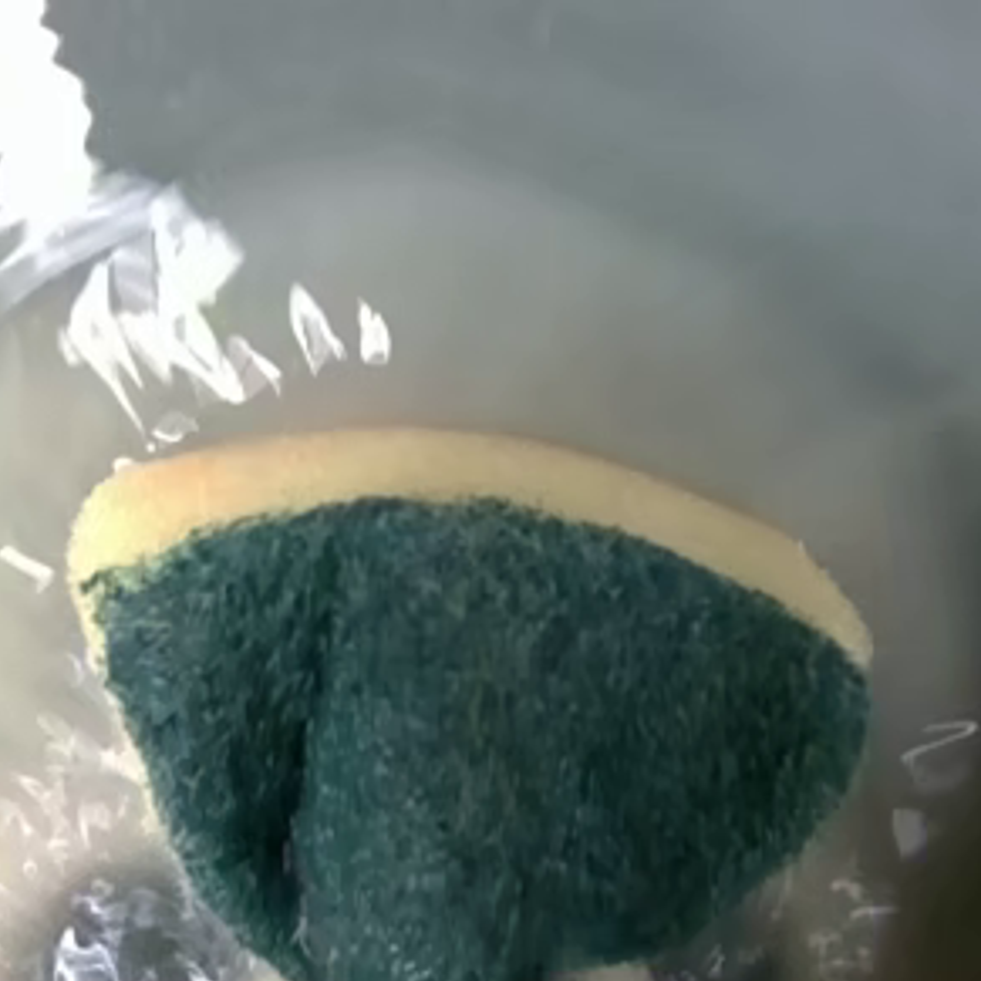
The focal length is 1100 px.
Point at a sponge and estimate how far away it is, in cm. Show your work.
Location: (483, 669)
Edges: (195, 457), (696, 932)
Size in pixels = √((696 − 195)² + (932 − 457)²) = 690 px
Physical size ≈ 5.9 cm
Distance from the camera = focal length × physical size / size in pixels = 1100 × 5.9 / 690 = 9.4 cm
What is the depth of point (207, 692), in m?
0.09
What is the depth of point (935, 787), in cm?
10.1
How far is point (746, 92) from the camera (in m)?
0.09
